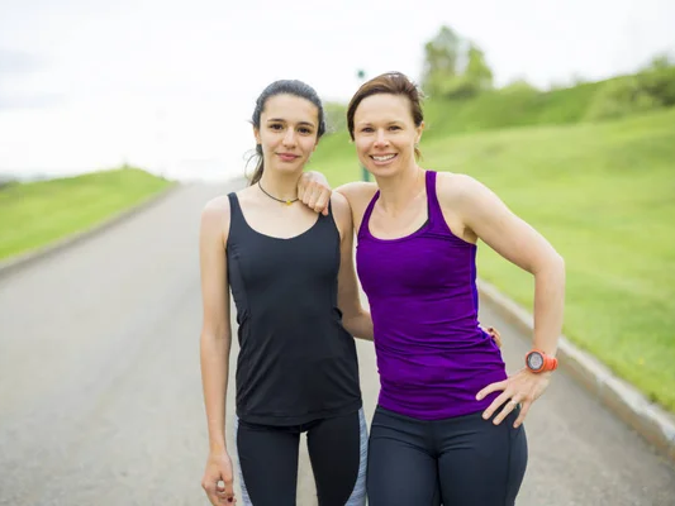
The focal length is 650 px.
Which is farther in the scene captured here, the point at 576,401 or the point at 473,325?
the point at 576,401

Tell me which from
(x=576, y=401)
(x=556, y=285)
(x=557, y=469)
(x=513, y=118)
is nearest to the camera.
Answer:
(x=556, y=285)

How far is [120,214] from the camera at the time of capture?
2284 centimetres

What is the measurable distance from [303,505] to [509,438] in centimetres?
209

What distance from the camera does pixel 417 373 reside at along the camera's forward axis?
7.58 ft

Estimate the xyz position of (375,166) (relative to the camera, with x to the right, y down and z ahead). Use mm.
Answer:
(143, -327, 2448)

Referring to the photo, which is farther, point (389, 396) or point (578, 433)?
point (578, 433)

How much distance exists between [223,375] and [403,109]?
4.04 feet

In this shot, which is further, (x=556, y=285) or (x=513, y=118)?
(x=513, y=118)

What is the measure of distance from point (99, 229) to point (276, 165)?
717 inches

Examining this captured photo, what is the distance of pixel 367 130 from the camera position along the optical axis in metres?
2.47

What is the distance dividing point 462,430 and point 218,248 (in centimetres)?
110

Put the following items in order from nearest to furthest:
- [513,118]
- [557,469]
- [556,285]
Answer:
[556,285] < [557,469] < [513,118]

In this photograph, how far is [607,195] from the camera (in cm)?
2079

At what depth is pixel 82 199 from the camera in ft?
95.6

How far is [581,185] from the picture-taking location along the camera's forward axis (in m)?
23.8

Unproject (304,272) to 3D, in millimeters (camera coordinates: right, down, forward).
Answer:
(-120, 72, 2366)

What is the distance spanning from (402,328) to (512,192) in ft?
71.0

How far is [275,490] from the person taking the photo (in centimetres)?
233

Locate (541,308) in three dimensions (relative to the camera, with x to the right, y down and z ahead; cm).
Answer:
(74, 20, 235)

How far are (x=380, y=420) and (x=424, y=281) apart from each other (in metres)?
0.55

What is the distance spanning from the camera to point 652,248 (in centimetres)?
1261

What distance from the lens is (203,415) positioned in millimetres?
5480
